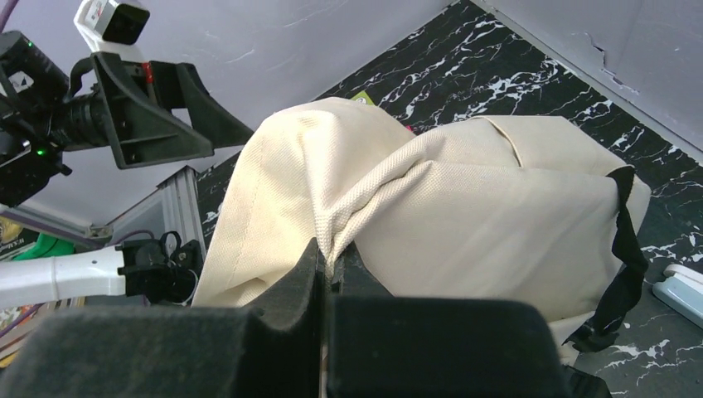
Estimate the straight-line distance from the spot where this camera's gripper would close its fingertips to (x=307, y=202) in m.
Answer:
0.033

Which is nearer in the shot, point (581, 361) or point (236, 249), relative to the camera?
point (236, 249)

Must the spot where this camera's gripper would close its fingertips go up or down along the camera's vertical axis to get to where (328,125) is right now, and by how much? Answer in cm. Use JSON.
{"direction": "up", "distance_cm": 5.1}

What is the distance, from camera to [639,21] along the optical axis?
44.3 cm

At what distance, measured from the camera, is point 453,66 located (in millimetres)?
662

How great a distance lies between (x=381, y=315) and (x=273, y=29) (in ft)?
2.456

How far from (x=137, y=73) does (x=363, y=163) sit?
1.072 feet

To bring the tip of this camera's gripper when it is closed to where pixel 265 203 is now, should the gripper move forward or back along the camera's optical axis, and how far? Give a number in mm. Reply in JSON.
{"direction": "forward", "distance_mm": 32}

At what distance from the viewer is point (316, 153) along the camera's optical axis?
15.0 cm

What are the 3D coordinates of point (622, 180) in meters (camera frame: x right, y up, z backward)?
(0.151, 0.012, -0.199)

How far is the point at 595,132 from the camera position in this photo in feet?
1.657

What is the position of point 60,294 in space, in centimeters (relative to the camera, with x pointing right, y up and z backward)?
(-41.7, -13.1, -50.7)

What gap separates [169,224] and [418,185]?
0.770m

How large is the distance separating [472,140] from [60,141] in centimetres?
41.6

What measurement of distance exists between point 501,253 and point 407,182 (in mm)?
74

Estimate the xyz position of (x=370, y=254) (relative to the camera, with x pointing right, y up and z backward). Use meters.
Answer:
(0.008, -0.022, -0.151)

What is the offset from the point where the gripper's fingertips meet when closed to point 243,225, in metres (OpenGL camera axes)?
(-0.047, 0.006, -0.032)

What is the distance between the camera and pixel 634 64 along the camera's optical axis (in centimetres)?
47.9

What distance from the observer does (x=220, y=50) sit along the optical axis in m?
0.673

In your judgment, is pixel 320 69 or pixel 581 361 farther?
pixel 320 69

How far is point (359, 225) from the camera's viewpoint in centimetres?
12.9

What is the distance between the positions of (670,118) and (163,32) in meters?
0.779

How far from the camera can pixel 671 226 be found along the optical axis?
1.377ft

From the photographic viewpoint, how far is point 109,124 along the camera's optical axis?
1.026ft

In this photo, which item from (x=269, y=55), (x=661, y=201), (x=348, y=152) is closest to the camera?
(x=348, y=152)

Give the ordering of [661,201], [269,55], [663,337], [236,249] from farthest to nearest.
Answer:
[269,55]
[661,201]
[663,337]
[236,249]

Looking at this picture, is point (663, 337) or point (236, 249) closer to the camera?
point (236, 249)
